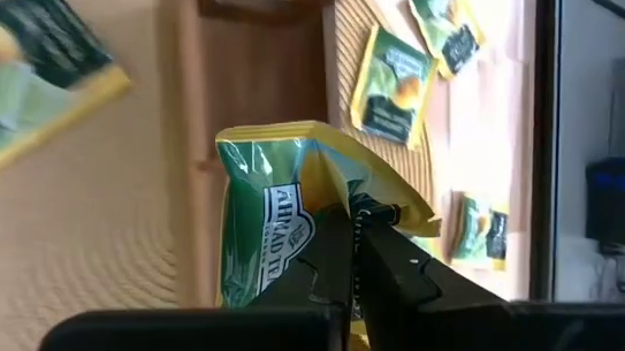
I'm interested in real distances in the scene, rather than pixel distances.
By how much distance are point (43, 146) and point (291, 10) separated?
0.132m

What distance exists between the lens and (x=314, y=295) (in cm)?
6.2

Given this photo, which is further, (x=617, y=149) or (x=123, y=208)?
(x=617, y=149)

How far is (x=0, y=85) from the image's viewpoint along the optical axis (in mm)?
157

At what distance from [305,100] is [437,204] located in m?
0.152

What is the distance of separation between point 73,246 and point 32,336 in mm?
41

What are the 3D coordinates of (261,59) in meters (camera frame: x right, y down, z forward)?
(-0.029, -0.066, 0.212)

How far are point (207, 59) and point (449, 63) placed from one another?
20.3 cm

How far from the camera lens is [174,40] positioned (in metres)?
0.195

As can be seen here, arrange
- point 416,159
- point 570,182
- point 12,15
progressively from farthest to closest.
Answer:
point 570,182 → point 416,159 → point 12,15

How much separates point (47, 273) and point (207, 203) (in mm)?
83

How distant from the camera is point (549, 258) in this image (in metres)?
0.374

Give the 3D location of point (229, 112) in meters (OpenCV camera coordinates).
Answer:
(-0.045, -0.035, 0.205)

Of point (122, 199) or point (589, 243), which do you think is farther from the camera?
point (589, 243)

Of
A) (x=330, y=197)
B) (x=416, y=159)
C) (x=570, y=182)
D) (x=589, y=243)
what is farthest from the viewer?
(x=589, y=243)

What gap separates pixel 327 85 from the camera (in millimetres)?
190

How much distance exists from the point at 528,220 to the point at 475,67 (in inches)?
6.80

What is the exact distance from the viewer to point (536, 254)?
382 mm

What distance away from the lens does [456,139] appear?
12.48 inches

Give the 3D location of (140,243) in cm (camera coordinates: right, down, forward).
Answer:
(-8.6, 3.4, 19.2)

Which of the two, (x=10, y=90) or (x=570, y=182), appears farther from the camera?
(x=570, y=182)

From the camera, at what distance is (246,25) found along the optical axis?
0.675ft

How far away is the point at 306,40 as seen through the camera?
208 mm
